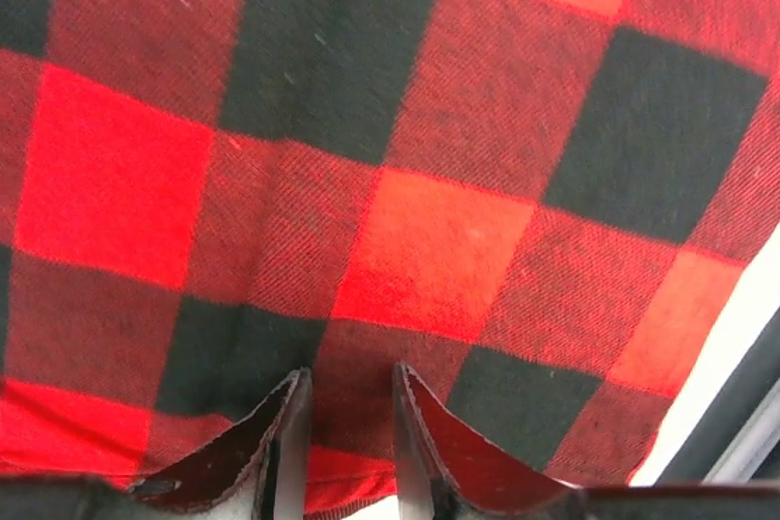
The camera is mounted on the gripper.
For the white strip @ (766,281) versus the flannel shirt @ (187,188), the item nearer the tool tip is the flannel shirt.
